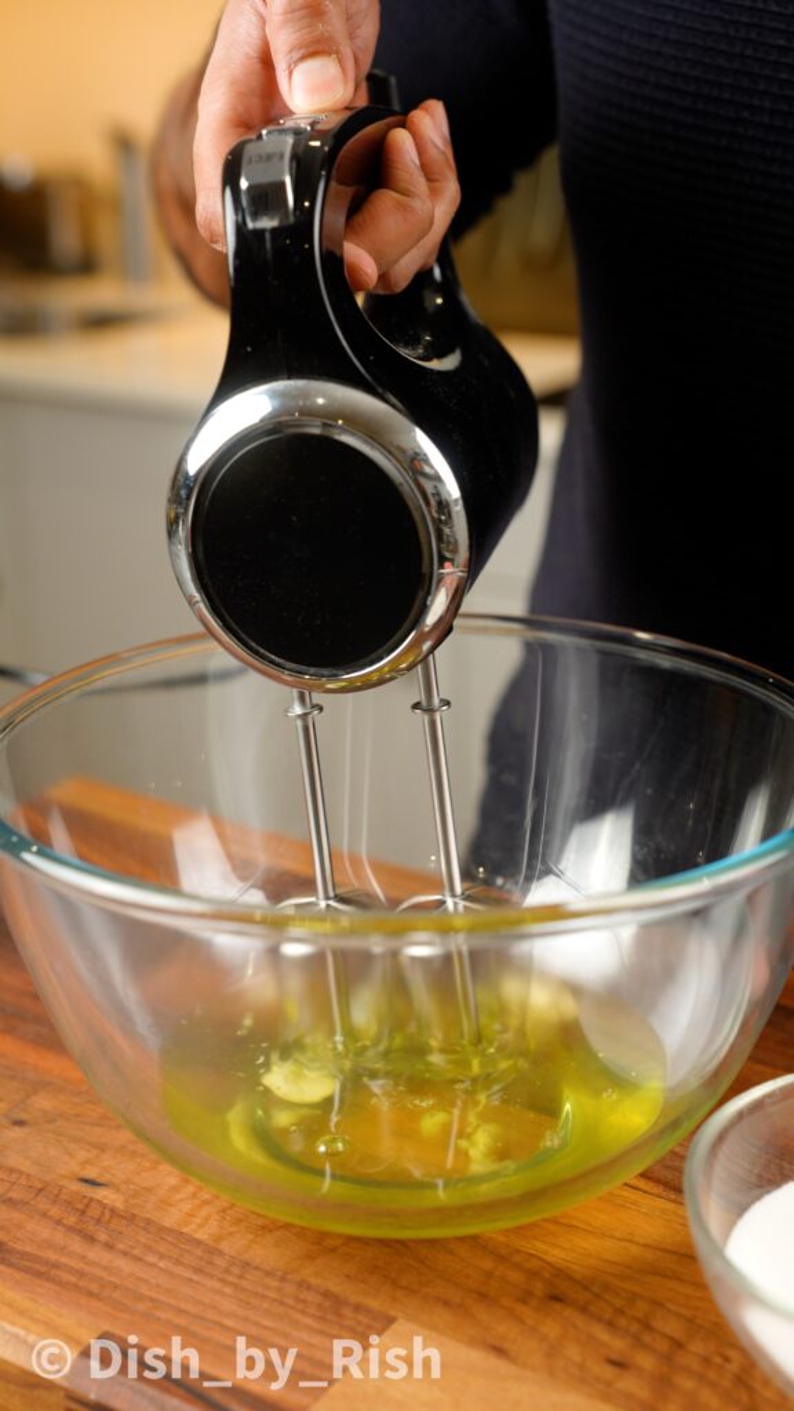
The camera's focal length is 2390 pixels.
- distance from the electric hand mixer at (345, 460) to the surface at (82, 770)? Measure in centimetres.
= 22.9
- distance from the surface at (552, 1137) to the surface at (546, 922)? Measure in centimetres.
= 11.4
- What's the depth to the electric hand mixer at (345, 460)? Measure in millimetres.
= 726
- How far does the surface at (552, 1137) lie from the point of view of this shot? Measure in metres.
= 0.757
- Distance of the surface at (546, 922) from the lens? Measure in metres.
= 0.672
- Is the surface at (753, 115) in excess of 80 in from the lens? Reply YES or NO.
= NO
